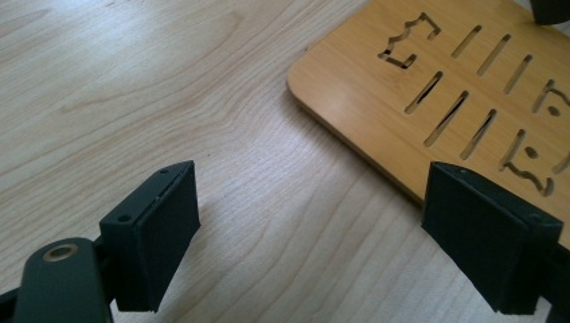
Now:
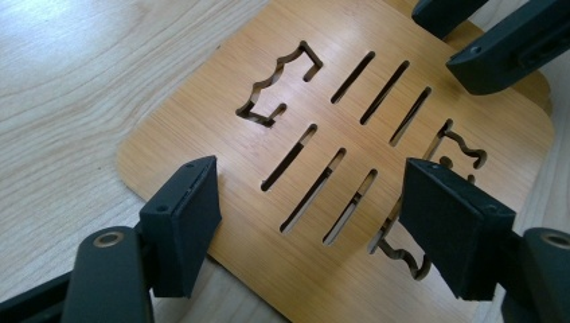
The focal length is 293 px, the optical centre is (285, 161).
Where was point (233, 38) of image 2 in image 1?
[321, 41]
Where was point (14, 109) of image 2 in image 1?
[139, 103]
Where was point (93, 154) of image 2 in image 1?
[203, 142]
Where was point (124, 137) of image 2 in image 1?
[228, 129]
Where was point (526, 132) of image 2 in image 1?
out of view
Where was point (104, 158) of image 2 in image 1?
[212, 146]
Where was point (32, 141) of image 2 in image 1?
[155, 130]
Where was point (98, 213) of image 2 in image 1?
[209, 194]
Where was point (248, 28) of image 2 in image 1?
[334, 33]
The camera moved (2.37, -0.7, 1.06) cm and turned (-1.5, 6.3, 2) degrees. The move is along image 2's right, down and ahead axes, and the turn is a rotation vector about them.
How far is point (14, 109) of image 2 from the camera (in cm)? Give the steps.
Same point in image 1: (139, 103)
Lens distortion: small
Without the rotation = (139, 103) rotated by (1.5, -6.3, -2) degrees = (93, 97)
Parallax in x = 93 - 14 = 79 px
Pixels from centre = 93 - 285 = -192 px
Depth = (focal length * move right - pixels from centre * move ahead) / parallax = (293 * 2.37 - (-192) * 1.06) / 79 = (694.41 - (-203.52)) / 79 = 897.93 / 79 = 11.4 cm
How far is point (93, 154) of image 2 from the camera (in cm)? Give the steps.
Same point in image 1: (203, 142)
Lens distortion: small
Without the rotation = (203, 142) rotated by (1.5, -6.3, -2) degrees = (166, 137)
Parallax in x = 166 - 93 = 73 px
Pixels from centre = 166 - 285 = -119 px
Depth = (focal length * move right - pixels from centre * move ahead) / parallax = (293 * 2.37 - (-119) * 1.06) / 73 = (694.41 - (-126.14)) / 73 = 820.55 / 73 = 11.2 cm
